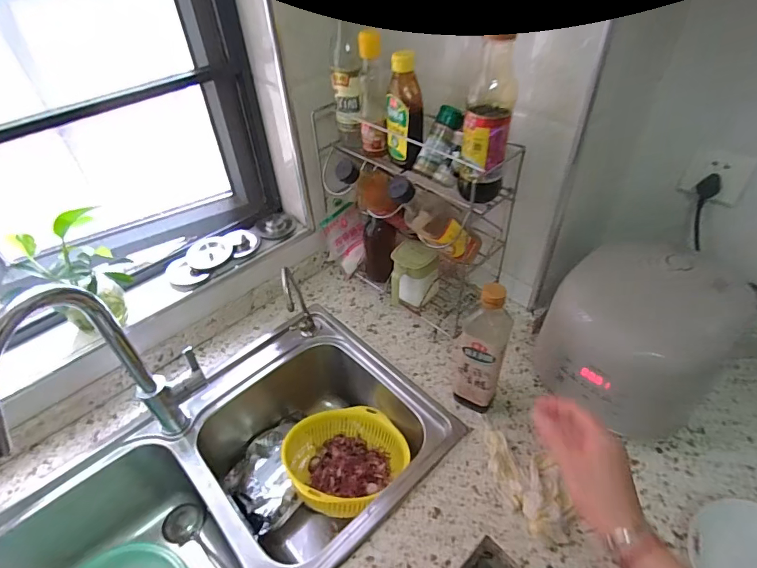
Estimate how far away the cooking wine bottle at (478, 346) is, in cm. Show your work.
Endpoints: (497, 282), (466, 407)
True size ≈ 18.8 cm
Size in pixels = √((497 - 466)² + (407 - 282)²) = 129 px
Focal length ≈ 440 px
Depth = focal length · true size / size in pixels = 440 · 18.8 / 129 = 64.1 cm
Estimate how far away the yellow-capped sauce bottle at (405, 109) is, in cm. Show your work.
Endpoints: (405, 49), (405, 169)
True size ≈ 18.4 cm
Size in pixels = 169 - 49 = 120 px
Depth = focal length · true size / size in pixels = 440 · 18.4 / 120 = 67.5 cm
